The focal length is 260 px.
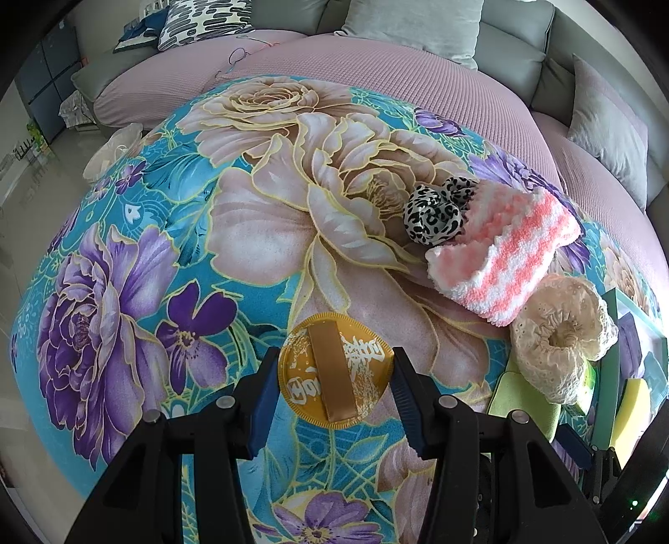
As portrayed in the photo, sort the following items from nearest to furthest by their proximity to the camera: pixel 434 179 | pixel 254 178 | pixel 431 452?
1. pixel 431 452
2. pixel 254 178
3. pixel 434 179

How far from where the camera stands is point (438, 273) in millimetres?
132

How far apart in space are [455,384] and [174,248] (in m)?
0.224

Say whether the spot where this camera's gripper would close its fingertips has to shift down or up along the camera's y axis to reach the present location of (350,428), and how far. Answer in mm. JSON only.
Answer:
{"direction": "down", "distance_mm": 47}

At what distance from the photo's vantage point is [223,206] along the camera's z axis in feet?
0.594

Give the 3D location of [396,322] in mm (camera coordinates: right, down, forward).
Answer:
(40, 22, 161)

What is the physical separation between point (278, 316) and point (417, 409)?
0.345 feet

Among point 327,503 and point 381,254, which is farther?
point 381,254

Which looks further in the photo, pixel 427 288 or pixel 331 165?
pixel 331 165

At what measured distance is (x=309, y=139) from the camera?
214 millimetres

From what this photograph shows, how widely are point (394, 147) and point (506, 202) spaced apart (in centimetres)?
13.7

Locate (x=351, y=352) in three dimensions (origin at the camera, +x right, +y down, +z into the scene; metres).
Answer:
(0.007, 0.026, 0.103)

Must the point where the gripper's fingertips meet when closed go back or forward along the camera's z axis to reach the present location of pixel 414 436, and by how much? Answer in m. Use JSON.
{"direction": "back", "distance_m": 0.058}

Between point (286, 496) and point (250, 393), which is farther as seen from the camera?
point (286, 496)

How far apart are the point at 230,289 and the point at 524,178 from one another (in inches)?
13.53

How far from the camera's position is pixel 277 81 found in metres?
0.279

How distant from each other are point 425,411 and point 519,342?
0.372 ft

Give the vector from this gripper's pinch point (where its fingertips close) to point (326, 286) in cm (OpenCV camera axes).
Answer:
(-0.4, -3.6, 3.7)

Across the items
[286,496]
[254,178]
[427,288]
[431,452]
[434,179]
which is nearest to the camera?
[431,452]

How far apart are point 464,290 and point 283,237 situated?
12.3cm

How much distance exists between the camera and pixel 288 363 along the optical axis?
102mm

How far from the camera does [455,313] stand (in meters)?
0.163

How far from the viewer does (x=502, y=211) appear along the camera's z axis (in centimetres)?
12.8

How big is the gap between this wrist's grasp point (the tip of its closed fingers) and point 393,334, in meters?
0.047

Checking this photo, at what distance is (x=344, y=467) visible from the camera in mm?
123

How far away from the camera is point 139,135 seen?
50.1 cm

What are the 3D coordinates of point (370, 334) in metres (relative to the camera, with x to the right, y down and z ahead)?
(0.016, 0.020, 0.109)
